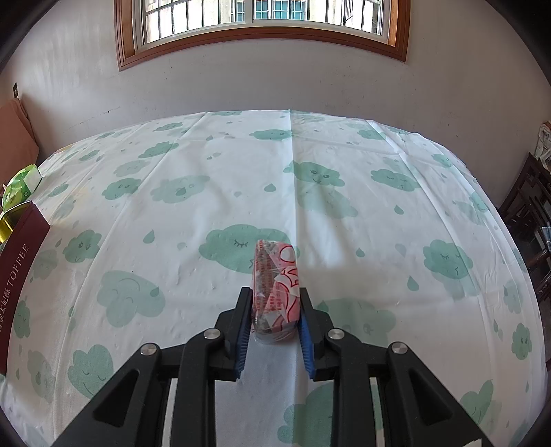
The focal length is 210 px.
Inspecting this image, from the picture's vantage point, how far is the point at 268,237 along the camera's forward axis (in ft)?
0.53

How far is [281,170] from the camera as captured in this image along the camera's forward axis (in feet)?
0.73

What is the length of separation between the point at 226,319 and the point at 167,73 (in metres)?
1.25

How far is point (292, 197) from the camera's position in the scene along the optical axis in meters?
0.19

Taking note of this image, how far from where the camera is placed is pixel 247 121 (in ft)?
1.11

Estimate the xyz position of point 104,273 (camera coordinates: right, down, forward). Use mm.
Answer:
(-141, 30, 136)

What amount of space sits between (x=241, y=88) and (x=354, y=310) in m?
1.08

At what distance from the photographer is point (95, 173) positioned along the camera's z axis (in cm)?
25.0

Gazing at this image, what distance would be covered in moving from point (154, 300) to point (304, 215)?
0.14 metres

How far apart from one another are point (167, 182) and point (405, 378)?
25.5 cm

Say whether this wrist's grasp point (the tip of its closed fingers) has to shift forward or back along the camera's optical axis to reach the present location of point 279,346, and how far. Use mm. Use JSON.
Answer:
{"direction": "back", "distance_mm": 19}

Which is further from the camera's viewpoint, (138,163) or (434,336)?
(138,163)

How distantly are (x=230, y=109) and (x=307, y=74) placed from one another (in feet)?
1.41

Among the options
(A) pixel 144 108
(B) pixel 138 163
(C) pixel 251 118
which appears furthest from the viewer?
(A) pixel 144 108

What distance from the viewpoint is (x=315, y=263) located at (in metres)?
0.15

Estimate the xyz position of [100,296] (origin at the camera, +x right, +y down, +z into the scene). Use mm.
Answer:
(-135, 46, 123)

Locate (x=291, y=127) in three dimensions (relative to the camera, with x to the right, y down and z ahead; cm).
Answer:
(3.4, -18.3, 31.4)

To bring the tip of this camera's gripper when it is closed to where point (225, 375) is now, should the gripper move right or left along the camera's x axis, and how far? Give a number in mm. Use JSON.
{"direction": "left", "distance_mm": 18}

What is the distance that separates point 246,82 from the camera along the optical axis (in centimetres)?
82.3

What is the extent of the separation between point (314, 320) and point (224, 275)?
0.07m

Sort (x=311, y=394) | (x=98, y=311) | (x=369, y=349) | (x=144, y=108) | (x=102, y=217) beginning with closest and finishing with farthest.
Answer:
(x=369, y=349), (x=311, y=394), (x=98, y=311), (x=102, y=217), (x=144, y=108)

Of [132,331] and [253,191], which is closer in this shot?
[132,331]

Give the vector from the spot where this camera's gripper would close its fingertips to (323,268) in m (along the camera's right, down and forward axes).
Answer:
(0.036, -0.015, 0.015)

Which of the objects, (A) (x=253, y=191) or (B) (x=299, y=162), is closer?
(A) (x=253, y=191)

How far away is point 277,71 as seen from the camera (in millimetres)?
770

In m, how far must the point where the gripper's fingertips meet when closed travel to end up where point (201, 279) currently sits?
0.05

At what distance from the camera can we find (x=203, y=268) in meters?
0.14
